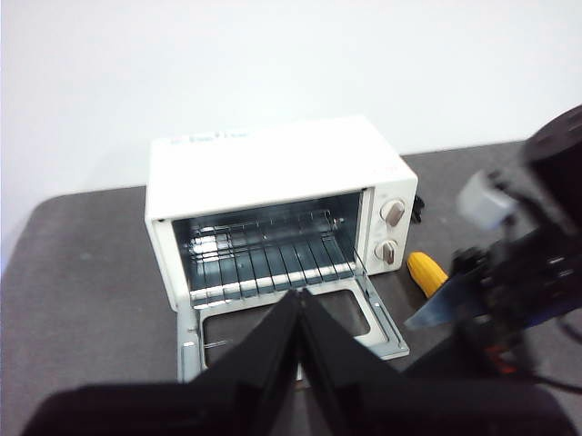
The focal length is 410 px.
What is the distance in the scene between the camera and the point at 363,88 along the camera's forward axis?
895mm

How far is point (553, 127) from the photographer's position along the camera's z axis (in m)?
0.272

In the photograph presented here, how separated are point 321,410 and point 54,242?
0.818 m

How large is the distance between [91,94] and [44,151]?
0.528ft

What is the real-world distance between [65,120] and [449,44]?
795mm

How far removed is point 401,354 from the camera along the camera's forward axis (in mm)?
532

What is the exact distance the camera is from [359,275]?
0.640 metres

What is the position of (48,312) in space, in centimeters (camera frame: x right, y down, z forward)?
(-38.3, 14.4, 63.8)

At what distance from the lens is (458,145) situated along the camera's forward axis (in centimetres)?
104.0

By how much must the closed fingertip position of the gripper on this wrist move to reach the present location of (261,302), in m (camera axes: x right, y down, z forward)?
(-0.054, 0.093, 0.483)

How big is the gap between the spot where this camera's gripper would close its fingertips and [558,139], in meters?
0.224

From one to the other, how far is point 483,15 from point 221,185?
68.1 centimetres

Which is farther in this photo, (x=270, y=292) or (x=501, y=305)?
(x=270, y=292)

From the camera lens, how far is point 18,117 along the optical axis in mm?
786

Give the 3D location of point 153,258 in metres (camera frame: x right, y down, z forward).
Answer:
(-0.255, 0.070, 0.730)

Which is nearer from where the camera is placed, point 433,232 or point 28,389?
point 28,389

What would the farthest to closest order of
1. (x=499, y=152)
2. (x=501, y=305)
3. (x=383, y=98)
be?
(x=499, y=152), (x=383, y=98), (x=501, y=305)

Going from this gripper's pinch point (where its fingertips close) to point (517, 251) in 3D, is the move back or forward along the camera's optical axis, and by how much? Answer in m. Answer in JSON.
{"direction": "forward", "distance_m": 0.180}

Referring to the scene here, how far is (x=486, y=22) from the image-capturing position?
0.861 metres

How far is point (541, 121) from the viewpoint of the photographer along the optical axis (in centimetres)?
104.3

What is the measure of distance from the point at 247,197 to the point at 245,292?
0.162m

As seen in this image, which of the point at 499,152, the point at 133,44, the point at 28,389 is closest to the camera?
the point at 28,389

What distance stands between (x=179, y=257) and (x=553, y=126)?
443mm

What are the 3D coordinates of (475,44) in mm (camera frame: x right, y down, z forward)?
(378, -372, 886)

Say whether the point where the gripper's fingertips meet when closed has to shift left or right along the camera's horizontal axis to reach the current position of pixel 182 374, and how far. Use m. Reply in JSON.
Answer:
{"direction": "left", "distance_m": 0.142}

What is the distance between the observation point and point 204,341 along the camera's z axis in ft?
1.949
